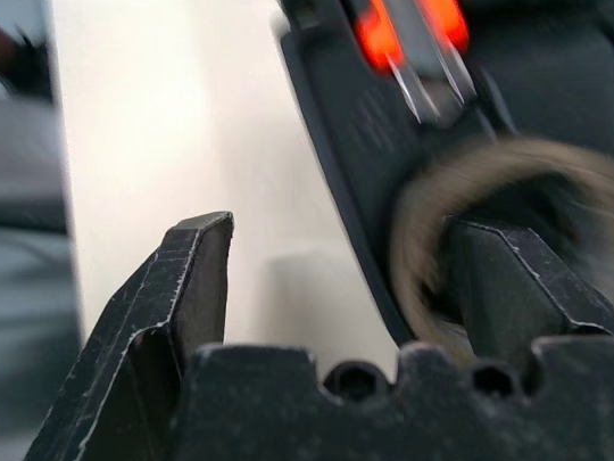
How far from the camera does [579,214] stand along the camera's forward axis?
10.1 cm

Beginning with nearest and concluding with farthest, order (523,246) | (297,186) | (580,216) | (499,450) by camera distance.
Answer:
(499,450) < (523,246) < (580,216) < (297,186)

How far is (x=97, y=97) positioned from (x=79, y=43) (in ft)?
0.081

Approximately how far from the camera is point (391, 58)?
0.117 metres

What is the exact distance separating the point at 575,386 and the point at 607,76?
0.095m

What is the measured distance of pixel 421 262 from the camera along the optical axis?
0.323 ft

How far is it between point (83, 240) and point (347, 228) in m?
0.081

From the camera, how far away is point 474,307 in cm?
8.7

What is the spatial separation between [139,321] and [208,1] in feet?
0.430

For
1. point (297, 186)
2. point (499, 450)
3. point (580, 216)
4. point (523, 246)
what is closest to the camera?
point (499, 450)

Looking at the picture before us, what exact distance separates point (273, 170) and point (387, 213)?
42mm

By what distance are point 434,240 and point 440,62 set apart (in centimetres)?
5.0

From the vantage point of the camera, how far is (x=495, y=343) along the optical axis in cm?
7.9

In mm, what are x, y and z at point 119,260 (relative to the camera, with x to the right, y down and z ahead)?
(-54, 8, 130)

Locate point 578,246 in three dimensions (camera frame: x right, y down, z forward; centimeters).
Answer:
(6.1, 0.4, 10.0)

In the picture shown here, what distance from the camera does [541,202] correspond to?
101 mm

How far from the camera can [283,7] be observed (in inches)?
4.79

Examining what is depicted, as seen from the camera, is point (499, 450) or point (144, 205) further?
point (144, 205)

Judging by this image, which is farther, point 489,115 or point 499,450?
point 489,115

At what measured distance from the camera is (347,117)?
113mm

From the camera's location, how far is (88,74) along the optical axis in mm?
151

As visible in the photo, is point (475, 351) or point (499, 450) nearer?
point (499, 450)

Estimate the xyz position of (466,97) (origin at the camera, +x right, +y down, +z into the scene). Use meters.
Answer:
(0.041, -0.035, 0.115)
